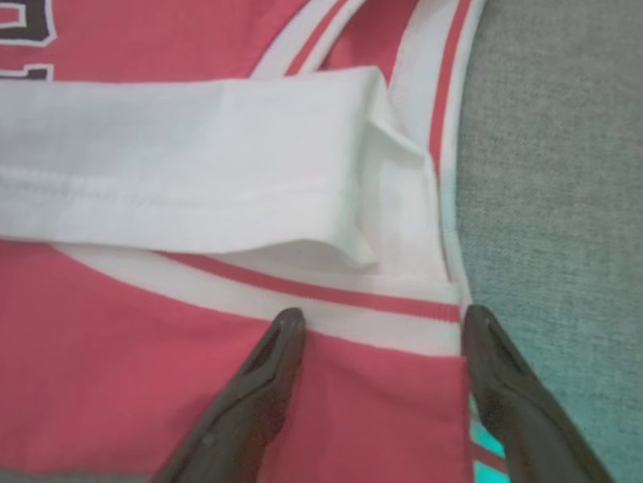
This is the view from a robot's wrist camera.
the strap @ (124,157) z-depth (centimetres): 11.6
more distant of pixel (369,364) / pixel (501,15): pixel (501,15)
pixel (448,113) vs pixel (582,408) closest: pixel (582,408)
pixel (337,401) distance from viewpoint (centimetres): 9.5
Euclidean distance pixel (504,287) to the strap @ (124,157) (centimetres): 10.7
